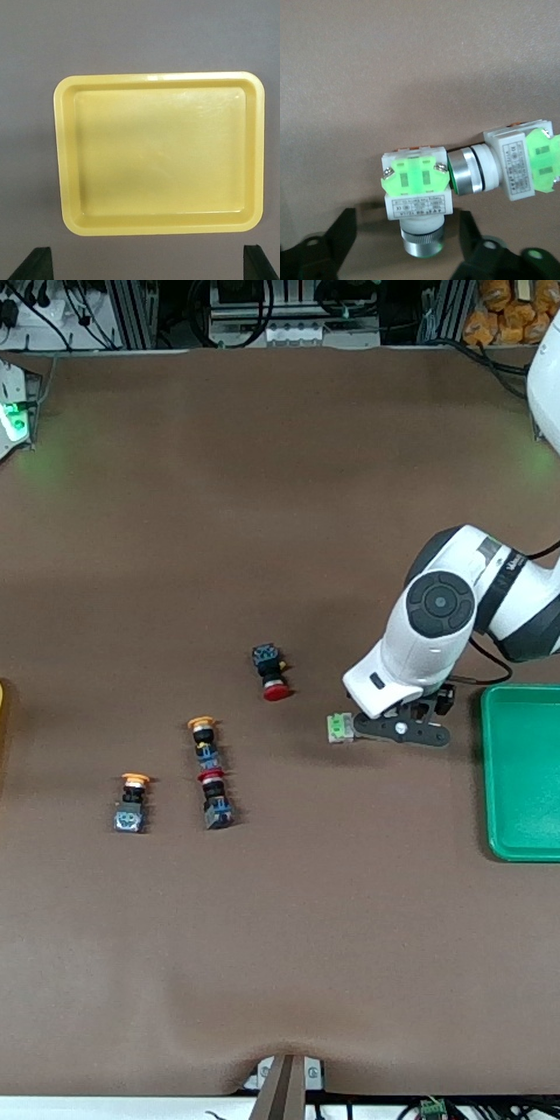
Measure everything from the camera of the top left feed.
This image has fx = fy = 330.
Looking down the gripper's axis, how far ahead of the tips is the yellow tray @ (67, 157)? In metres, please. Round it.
Around 0.36 metres to go.
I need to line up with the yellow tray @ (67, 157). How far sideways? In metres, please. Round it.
Probably 0.15 metres left.
